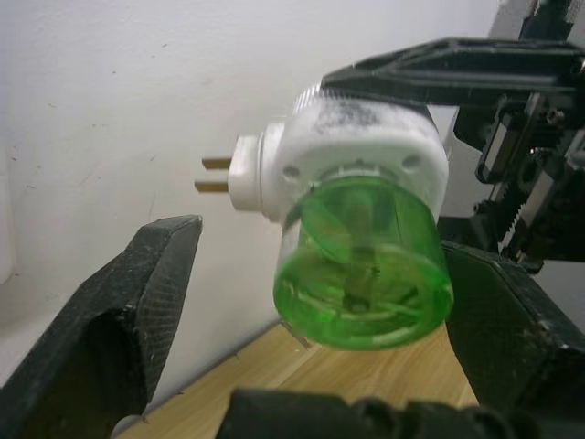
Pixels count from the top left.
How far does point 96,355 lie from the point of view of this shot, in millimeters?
59 millimeters
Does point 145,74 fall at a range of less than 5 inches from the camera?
Nope
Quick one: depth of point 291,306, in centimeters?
8.6 centimeters
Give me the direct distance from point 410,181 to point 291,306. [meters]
0.043 meters
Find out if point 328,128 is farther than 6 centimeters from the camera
Yep
